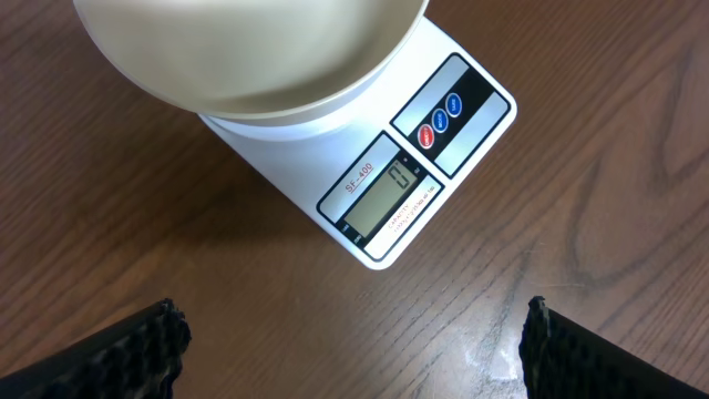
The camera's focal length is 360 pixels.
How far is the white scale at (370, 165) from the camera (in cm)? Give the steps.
Actual span ≈ 15.1 cm
Edges: (290, 197), (439, 29)
Span in the image = √((439 - 290)² + (197 - 29)²) = 225 px
Distance from the camera = focal length × actual span / span in the image = 360 × 15.1 / 225 = 24.2 cm
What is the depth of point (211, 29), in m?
0.220
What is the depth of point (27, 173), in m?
0.252
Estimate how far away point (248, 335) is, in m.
0.241
